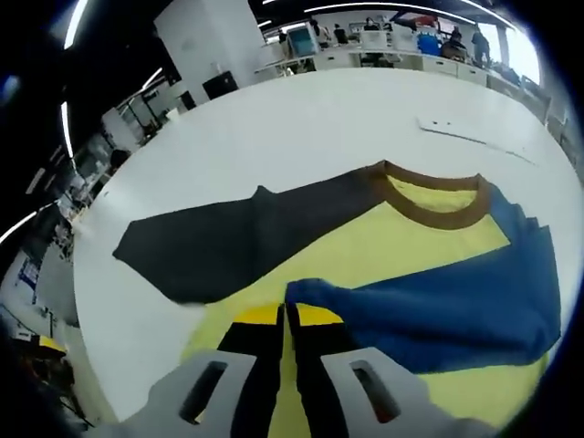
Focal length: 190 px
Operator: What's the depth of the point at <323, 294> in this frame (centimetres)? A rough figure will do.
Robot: 13 cm, roughly.
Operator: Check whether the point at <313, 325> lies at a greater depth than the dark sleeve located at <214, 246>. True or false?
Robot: false
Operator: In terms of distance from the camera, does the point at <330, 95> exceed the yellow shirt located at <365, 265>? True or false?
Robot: true
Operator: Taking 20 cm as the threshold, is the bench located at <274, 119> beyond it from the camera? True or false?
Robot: true
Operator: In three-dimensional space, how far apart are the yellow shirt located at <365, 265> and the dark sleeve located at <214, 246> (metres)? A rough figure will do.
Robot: Looks like 0.15 m.
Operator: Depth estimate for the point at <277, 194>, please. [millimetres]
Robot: I'd estimate 207 mm.
